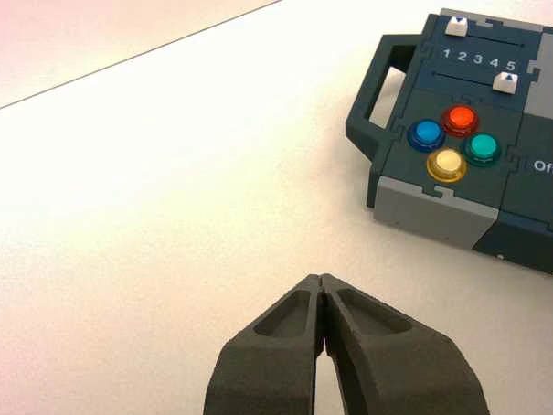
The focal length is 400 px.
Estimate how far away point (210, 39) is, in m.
0.56
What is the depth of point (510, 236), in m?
0.34
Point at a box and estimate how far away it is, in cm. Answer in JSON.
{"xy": [547, 182], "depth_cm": 32.7}
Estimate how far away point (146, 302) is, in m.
0.42
